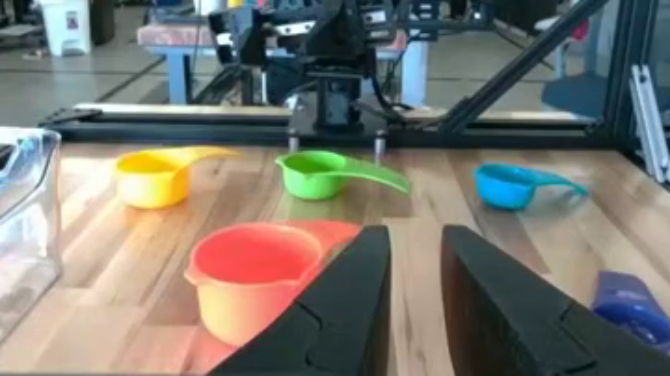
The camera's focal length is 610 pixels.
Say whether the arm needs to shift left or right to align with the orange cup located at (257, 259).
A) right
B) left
B)
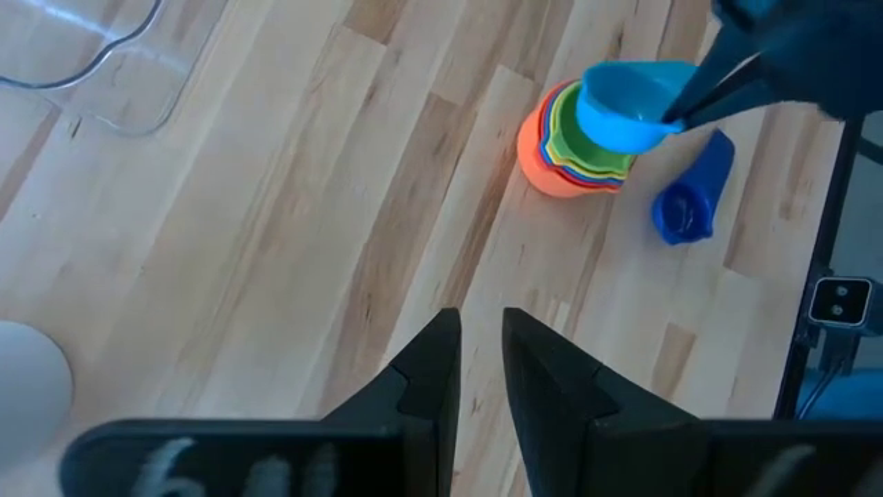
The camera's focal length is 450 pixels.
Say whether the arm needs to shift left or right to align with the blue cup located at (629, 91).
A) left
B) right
B)
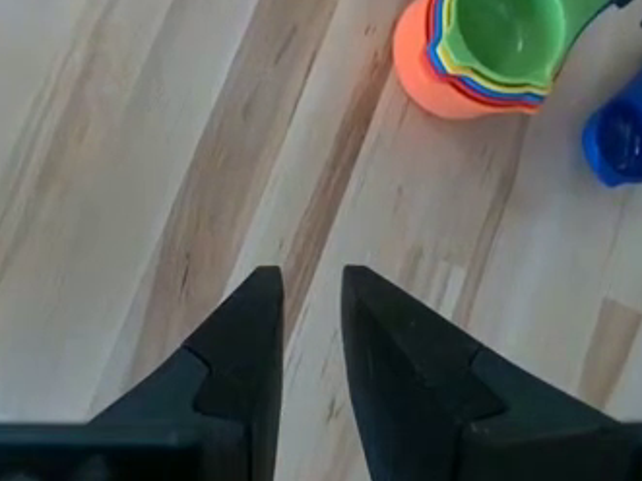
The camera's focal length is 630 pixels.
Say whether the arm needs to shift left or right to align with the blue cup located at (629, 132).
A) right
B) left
A)
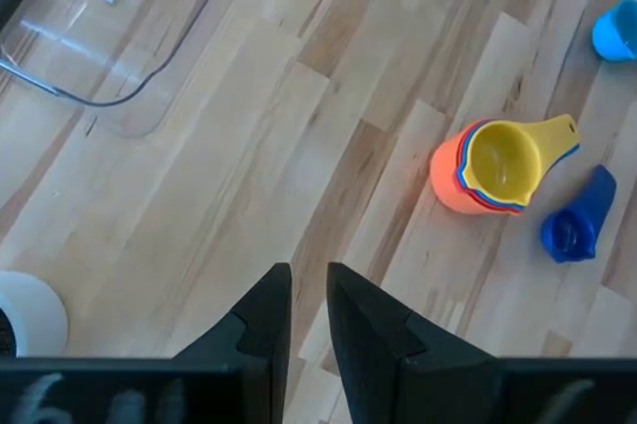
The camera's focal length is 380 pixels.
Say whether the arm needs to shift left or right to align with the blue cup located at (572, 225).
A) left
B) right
B)
